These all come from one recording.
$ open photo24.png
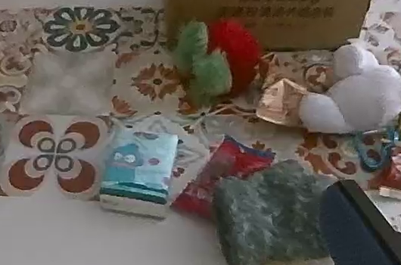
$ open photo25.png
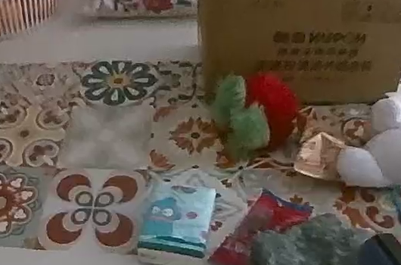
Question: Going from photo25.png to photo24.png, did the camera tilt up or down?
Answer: down

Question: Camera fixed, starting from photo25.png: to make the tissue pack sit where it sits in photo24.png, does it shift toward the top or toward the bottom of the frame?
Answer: toward the top

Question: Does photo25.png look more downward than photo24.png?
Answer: no

